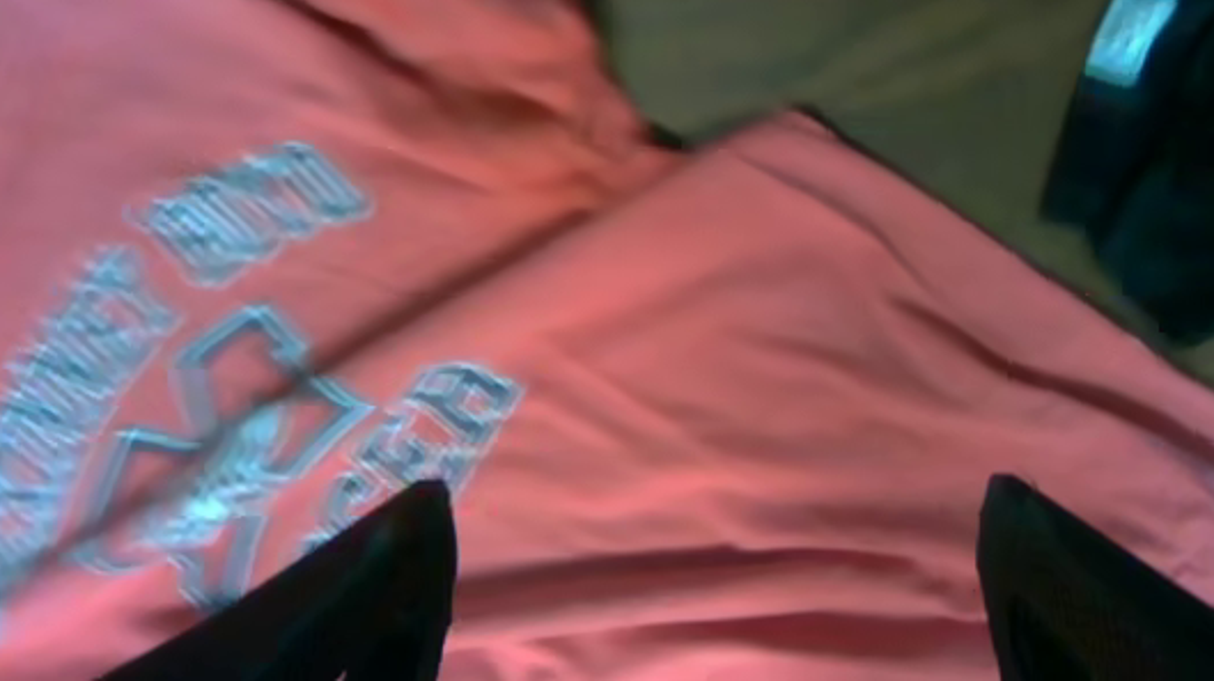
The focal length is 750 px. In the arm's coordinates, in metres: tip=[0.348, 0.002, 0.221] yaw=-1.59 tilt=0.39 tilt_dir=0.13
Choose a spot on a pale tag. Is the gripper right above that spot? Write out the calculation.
Pale tag: at (1132, 28)
Where the gripper would land: (746, 325)
Gap right in the image ≈ 0.158 m
Gap up in the image ≈ 0.126 m
Image right, in the arm's axes = (cos(yaw), sin(yaw)) = (cos(-1.59), sin(-1.59)) = (-0.019, -1.000)
Image up, in the arm's axes = (-sin(yaw), cos(yaw)) = (1.000, -0.019)
Move = gap right · image right + gap up · image up = 0.158 · (-0.019, -1.000) + 0.126 · (1.000, -0.019) = (0.123, -0.160) m
New position = tip + move = (0.348, 0.002) + (0.123, -0.160) = (0.471, -0.158) m
Length of the move = √(0.123² + (-0.160)²) = 0.202 m
Lined up (within 0.02 m)? 0.202 ≥ 0.02, so no
